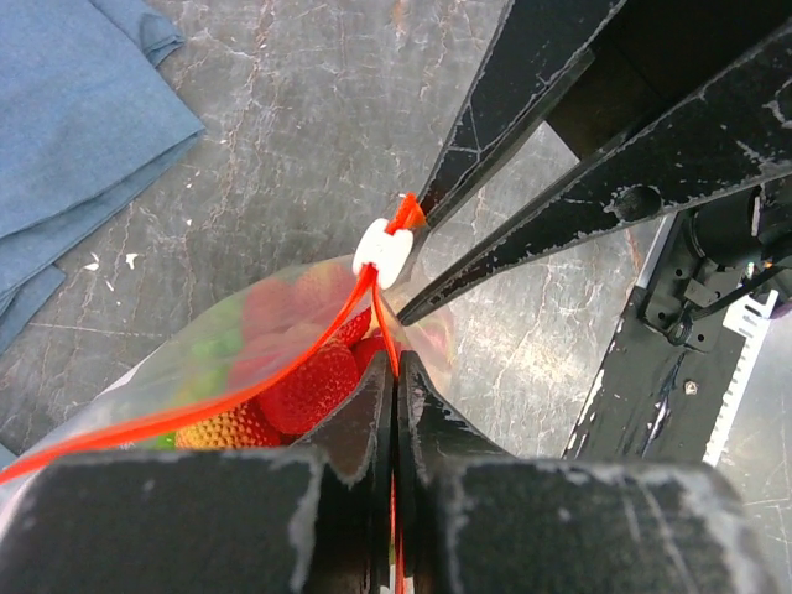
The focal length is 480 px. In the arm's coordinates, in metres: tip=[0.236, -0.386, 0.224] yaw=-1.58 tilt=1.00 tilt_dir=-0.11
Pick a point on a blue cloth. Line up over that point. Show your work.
Blue cloth: pixel (94, 124)
Spot straight below the gripper: (355, 354)
Gap right in the image ≈ -0.174 m
Gap up in the image ≈ 0.151 m
Image right, in the arm's axes = (cos(yaw), sin(yaw)) = (cos(-1.58), sin(-1.58)) = (-0.009, -1.000)
Image up, in the arm's axes = (-sin(yaw), cos(yaw)) = (1.000, -0.009)
Move = gap right × image right + gap up × image up = -0.174 × (-0.009, -1.000) + 0.151 × (1.000, -0.009) = (0.153, 0.173) m
Goal = tip + move = (0.236, -0.386) + (0.153, 0.173) = (0.389, -0.213) m
Distance to move = √(0.153² + 0.173²) = 0.231 m
Lined up to begin with (within 0.02 m)? 0.231 ≥ 0.02, so no
